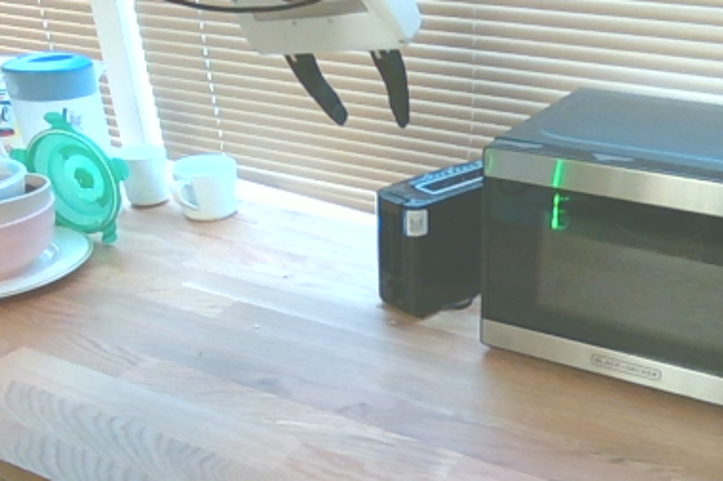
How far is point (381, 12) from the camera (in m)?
0.675
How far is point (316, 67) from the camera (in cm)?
78.5
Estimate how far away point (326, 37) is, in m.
0.726
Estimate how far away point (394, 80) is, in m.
0.746
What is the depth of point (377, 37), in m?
0.701
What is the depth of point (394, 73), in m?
0.743
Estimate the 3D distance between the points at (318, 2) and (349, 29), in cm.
3.6
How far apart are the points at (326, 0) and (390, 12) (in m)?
0.072
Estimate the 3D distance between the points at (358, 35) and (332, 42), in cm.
3.6
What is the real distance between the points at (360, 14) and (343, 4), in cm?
1.9
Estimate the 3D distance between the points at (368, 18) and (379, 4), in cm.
2.6
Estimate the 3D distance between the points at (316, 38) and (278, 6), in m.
0.045
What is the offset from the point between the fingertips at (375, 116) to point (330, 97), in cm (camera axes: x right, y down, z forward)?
-4.8, -1.8, -0.8
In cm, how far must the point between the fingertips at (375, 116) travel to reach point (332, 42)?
10.5
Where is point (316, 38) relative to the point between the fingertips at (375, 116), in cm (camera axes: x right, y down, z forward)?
-4.7, -5.3, -8.4
